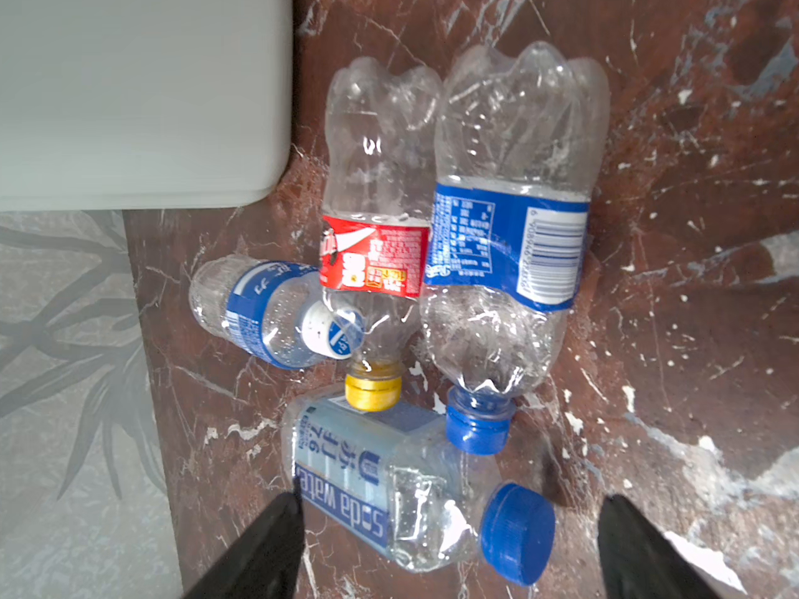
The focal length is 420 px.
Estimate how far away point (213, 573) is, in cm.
7.0
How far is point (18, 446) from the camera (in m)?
0.58
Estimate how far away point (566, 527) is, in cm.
19.5
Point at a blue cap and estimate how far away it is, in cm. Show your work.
Pixel: (520, 514)
Edges: (482, 522), (551, 545)
Span in pixels = √((551 - 482)² + (545 - 522)²) = 73 px
True span ≈ 3.1 cm
Depth = focal length × true span / span in pixels = 420 × 3.1 / 73 = 17.8 cm
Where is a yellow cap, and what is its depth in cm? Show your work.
Pixel: (375, 395)
Edges: (345, 393), (399, 394)
Span in pixels = √((399 - 345)² + (394 - 393)²) = 54 px
True span ≈ 2.8 cm
Depth = focal length × true span / span in pixels = 420 × 2.8 / 54 = 21.8 cm
